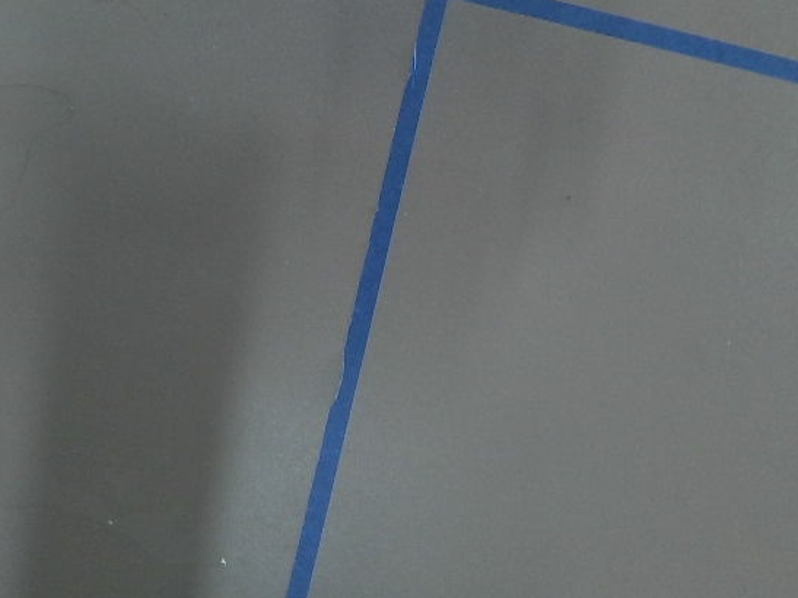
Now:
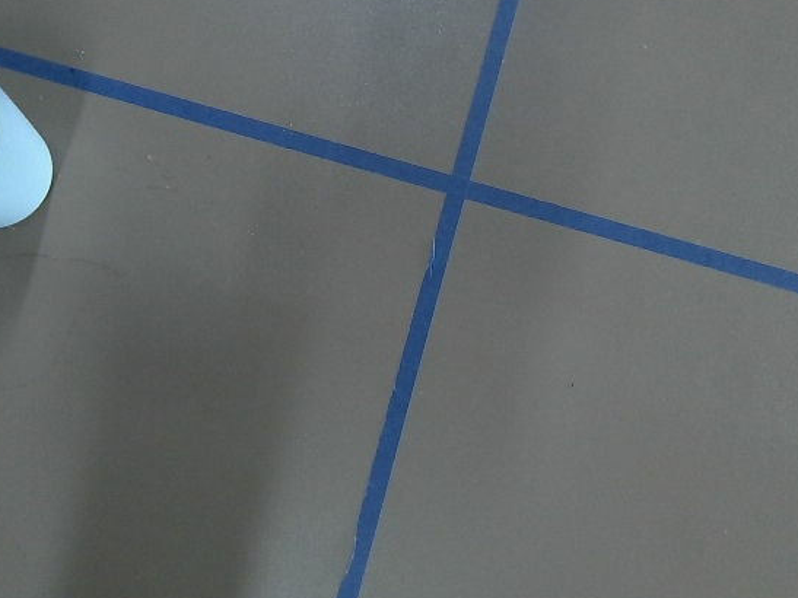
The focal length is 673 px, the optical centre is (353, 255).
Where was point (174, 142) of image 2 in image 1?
out of view
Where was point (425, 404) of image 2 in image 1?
[411, 225]
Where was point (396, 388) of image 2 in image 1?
[379, 209]
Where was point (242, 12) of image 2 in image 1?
out of view
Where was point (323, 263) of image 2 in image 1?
[293, 76]
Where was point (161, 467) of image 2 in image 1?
[136, 301]
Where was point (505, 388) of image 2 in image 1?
[497, 204]
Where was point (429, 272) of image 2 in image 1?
[411, 81]
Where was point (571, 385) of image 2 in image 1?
[567, 198]
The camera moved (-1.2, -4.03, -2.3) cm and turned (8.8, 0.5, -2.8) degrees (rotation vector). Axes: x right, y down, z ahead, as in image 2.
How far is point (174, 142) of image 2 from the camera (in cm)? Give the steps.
In image 1: out of view, so can't triangulate
Estimated depth ≈ 35.3 cm
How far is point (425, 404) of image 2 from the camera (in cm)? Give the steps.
In image 1: (411, 225)
Lens distortion: small
Without the rotation = (411, 225) rotated by (-8.8, -0.5, 2.8) degrees = (404, 331)
Disparity in y = 331 - 404 = -73 px
Pixels from centre = 331 - 255 = 76 px
Depth = (focal length * move down - pixels from centre * move ahead) / disparity = (673 * (-4.03) - 76 * (-2.3)) / (-73) = (-2712.19 - (-174.8)) / (-73) = -2537.39 / (-73) = 34.8 cm
